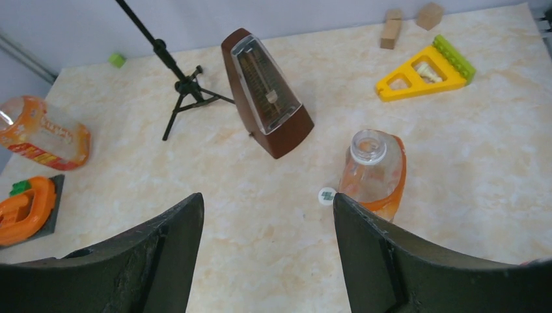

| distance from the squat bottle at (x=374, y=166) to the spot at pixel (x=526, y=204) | 26 centimeters |
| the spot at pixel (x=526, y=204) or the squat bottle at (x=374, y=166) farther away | the spot at pixel (x=526, y=204) |
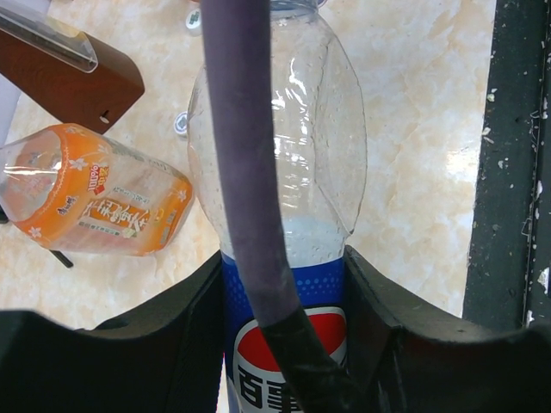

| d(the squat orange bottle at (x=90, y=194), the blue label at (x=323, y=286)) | 26 centimeters |
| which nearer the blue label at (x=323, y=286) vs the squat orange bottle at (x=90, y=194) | the blue label |
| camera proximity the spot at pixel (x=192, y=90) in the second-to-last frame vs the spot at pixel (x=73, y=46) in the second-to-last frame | the spot at pixel (x=192, y=90) in the second-to-last frame |
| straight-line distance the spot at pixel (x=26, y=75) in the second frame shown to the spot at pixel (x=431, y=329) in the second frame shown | 49 centimeters |
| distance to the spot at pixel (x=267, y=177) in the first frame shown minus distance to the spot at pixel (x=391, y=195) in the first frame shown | 20 centimeters |
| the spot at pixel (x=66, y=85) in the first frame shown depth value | 75 centimeters |
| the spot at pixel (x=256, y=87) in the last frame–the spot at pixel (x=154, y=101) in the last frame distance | 46 centimeters |
